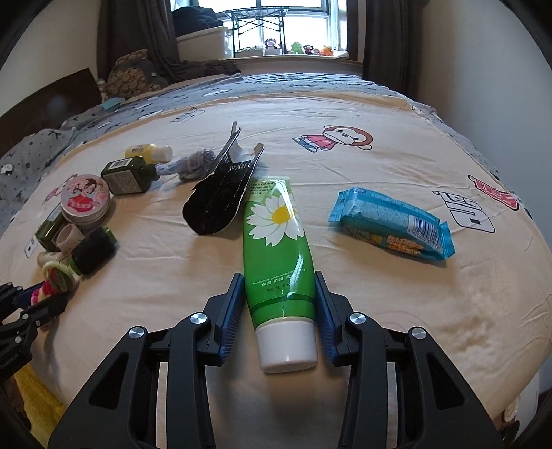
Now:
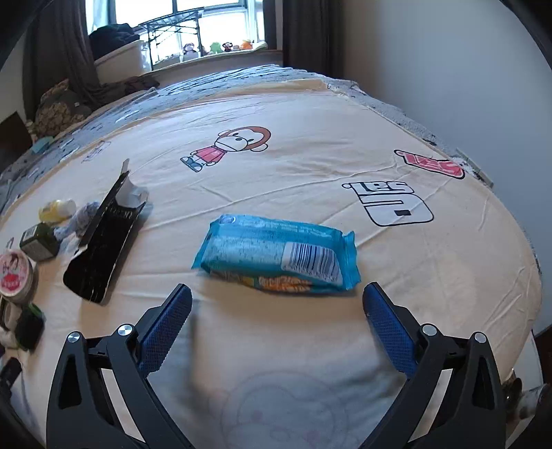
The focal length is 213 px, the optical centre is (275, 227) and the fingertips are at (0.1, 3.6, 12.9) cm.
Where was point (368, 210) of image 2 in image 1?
[452, 213]
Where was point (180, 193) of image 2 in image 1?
[300, 165]
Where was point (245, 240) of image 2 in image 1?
[379, 206]
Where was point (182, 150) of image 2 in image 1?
[290, 131]
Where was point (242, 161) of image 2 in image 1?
[352, 153]
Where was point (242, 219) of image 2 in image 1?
[372, 193]
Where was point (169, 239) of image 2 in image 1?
[297, 198]
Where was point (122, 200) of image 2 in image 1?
[232, 158]
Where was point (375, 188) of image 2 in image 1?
[455, 199]
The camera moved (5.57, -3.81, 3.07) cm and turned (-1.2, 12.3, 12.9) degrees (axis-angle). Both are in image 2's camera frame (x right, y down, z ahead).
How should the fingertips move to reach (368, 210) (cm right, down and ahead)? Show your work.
Same point in image 1: (452, 213)
Lens distortion: too large to triangulate
Estimated depth ≈ 15.7 cm
Right of the camera ≈ 7.4 cm
Down from the camera ≈ -1.3 cm
Offset = (right, down, depth) - fingertips = (7.4, -1.3, 15.7) - (0.1, 3.6, 12.9) = (7.3, -4.9, 2.8) cm
Would closing now pinch that exact spot? no
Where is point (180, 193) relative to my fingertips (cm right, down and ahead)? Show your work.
Same point in image 1: (300, 165)
Lens distortion: too large to triangulate
Estimated depth ≈ 19.1 cm
Right of the camera ≈ -9.2 cm
Down from the camera ≈ -3.3 cm
Offset = (right, down, depth) - fingertips = (-9.2, -3.3, 19.1) - (0.1, 3.6, 12.9) = (-9.3, -6.9, 6.2) cm
Would closing now pinch that exact spot? no
